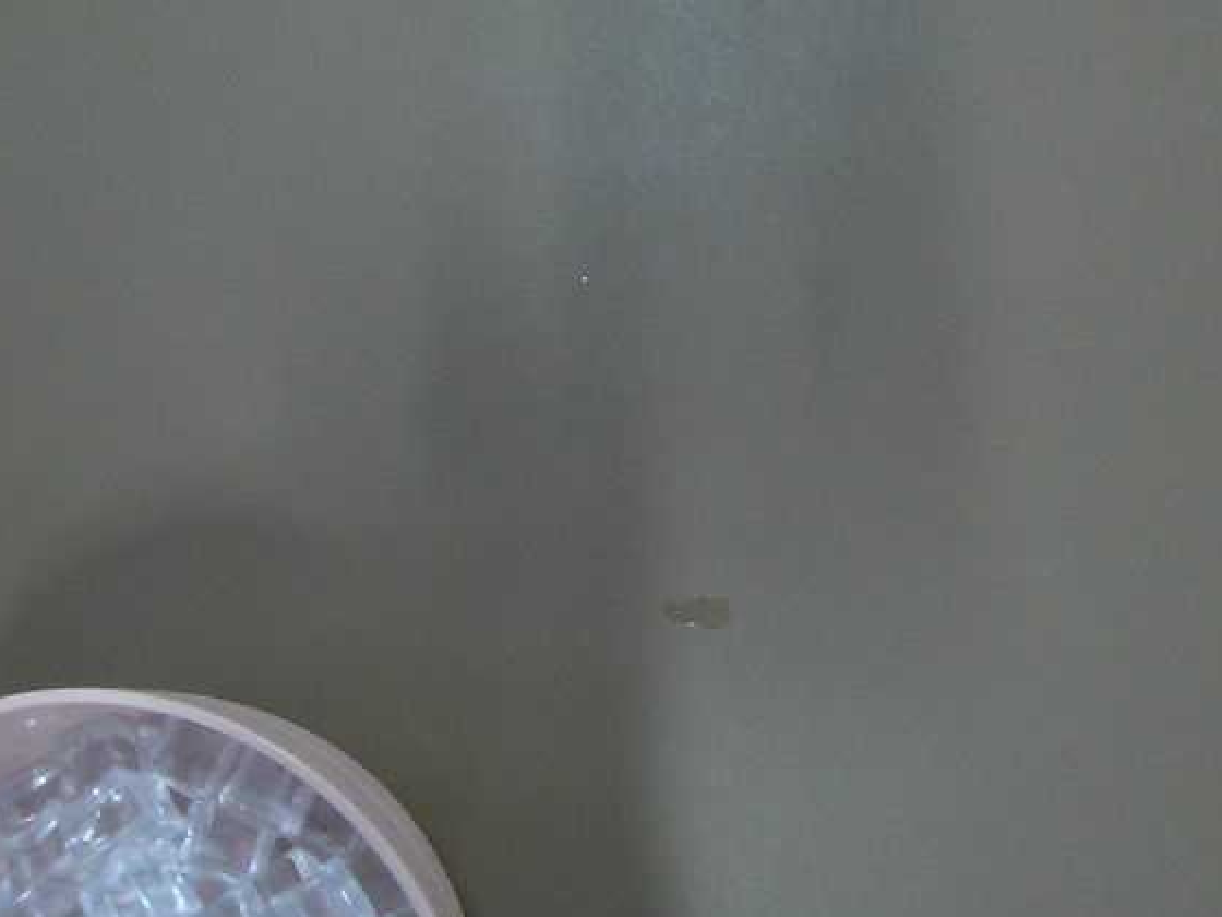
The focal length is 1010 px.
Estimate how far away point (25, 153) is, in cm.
36.0
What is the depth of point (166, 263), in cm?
35.4
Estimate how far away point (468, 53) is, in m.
0.342
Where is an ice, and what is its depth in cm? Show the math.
Location: (262, 791)
Opposite edges: (232, 774), (305, 813)
Size in pixels = sqrt((305 - 232)^2 + (813 - 774)^2) = 83 px
Actual size: about 2.5 cm
Distance from the camera = focal length * actual size / size in pixels = 1010 * 2.5 / 83 = 30.4 cm
